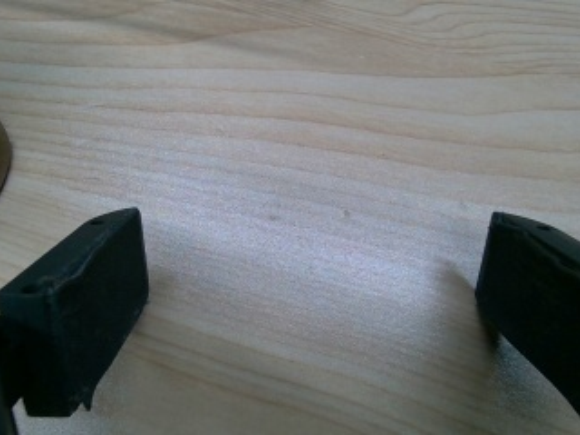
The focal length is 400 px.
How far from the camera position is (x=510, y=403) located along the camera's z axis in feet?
0.294

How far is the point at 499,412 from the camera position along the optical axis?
0.292ft

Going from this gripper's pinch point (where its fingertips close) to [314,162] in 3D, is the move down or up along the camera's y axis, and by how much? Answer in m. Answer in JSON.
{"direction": "up", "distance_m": 0.023}

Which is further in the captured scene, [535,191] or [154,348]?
[535,191]

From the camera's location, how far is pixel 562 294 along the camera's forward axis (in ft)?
0.223

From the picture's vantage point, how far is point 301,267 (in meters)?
0.103

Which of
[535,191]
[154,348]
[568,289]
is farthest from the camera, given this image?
[535,191]

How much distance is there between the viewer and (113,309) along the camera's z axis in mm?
73

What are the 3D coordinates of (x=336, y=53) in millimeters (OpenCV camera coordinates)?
(16, -57, 138)

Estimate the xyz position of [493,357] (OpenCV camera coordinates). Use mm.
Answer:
(48, 33, 94)

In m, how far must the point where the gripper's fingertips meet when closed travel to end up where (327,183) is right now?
0.017

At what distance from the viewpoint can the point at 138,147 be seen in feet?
0.387

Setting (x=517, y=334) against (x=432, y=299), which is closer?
(x=517, y=334)

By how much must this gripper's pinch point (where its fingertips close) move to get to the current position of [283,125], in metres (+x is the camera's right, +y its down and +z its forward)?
(-0.008, -0.035, 0.011)

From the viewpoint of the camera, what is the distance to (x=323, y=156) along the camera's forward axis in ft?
0.388

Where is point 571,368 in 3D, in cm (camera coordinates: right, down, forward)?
(4.7, 2.5, 6.7)

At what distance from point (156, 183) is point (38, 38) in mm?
80

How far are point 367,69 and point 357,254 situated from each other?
6.8 cm

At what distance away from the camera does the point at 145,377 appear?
89 millimetres

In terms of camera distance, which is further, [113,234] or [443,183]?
[443,183]

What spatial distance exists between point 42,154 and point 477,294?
0.128 metres

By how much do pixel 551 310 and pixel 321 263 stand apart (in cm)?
5.0

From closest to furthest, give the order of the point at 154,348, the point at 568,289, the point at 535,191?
the point at 568,289 < the point at 154,348 < the point at 535,191

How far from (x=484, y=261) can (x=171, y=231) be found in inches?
3.05

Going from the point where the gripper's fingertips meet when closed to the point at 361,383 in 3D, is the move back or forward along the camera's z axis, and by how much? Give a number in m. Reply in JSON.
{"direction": "back", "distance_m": 0.022}

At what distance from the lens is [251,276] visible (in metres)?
0.101

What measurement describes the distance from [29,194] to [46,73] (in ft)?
0.158
